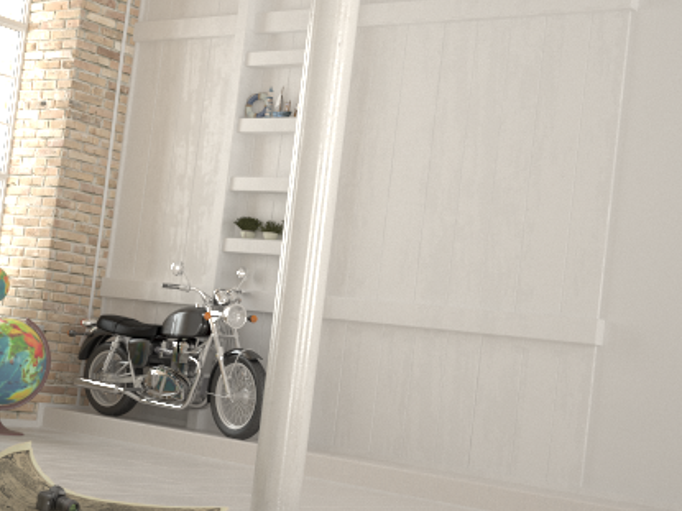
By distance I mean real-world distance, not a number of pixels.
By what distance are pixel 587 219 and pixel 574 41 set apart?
4.07 ft

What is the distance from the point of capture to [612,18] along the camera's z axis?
10021mm

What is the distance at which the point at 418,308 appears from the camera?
34.6 feet

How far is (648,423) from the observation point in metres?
9.52

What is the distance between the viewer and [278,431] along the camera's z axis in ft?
22.9

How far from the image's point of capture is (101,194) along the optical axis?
489 inches

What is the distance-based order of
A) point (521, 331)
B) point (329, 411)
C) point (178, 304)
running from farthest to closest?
point (178, 304) > point (329, 411) > point (521, 331)

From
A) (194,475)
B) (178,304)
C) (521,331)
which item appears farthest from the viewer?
(178,304)

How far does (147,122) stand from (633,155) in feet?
14.7

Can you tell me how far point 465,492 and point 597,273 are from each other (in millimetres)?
1684

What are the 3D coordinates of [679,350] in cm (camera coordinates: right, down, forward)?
(212, 60, 947)

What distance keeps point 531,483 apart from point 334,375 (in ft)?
5.99

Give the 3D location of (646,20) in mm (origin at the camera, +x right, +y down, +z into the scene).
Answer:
(2005, -1552, 9891)

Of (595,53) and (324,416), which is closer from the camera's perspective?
(595,53)

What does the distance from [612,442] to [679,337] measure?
2.66 feet

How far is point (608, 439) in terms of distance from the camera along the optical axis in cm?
966

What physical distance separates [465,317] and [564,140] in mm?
1389

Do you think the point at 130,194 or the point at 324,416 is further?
the point at 130,194

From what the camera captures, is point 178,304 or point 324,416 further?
point 178,304

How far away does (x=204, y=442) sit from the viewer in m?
10.9

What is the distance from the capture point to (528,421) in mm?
9994

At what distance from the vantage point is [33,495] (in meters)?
6.82

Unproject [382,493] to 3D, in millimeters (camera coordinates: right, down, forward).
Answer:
(267, 1594, 9860)
